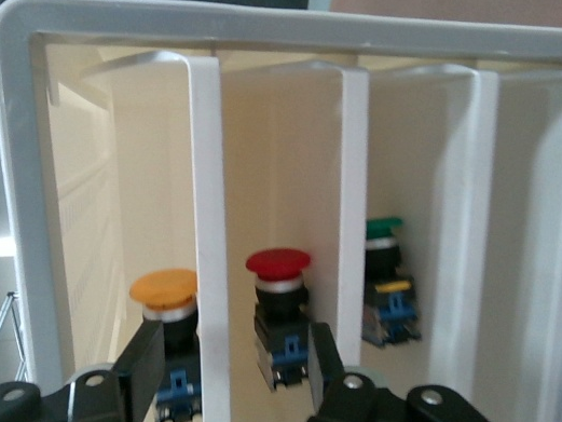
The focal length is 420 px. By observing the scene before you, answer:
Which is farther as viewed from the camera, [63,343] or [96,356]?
[96,356]

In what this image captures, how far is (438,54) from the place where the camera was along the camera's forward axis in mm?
188

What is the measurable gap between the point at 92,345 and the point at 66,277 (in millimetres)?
76

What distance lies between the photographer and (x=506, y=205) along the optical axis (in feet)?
0.818

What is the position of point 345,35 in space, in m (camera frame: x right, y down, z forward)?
(0.026, -0.071, 0.168)

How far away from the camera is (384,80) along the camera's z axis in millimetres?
215

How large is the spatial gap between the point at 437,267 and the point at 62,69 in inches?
8.52

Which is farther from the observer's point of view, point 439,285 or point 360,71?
point 439,285

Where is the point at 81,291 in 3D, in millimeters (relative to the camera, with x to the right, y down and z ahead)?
(-100, 41, 205)

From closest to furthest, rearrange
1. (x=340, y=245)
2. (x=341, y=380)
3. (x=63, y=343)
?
(x=341, y=380) < (x=63, y=343) < (x=340, y=245)

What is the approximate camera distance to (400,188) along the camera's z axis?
268 millimetres

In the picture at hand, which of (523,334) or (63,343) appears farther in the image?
(523,334)

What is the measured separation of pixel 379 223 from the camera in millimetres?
270

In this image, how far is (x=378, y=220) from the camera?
0.274 metres

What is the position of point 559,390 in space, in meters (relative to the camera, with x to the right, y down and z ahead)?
(0.162, 0.104, 0.254)

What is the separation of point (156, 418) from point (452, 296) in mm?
173

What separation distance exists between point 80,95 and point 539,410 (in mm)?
323

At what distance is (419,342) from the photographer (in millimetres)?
264

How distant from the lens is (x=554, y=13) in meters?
0.262

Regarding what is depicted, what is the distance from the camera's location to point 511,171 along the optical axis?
0.245 meters

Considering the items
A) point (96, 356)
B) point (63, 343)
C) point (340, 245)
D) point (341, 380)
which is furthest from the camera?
point (96, 356)

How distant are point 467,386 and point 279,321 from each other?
10.7 centimetres

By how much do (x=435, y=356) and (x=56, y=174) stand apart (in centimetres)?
22.3
